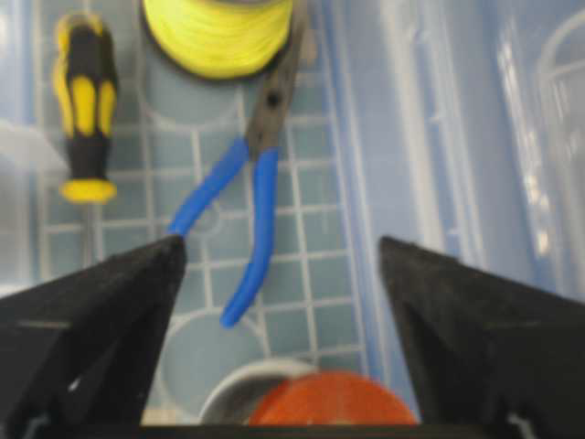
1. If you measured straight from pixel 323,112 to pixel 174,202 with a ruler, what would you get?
99 mm
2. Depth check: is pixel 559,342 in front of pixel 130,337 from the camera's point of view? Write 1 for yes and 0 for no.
1
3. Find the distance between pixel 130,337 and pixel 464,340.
69 mm
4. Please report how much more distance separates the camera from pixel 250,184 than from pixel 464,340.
230 mm
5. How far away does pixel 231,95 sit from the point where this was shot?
331 mm
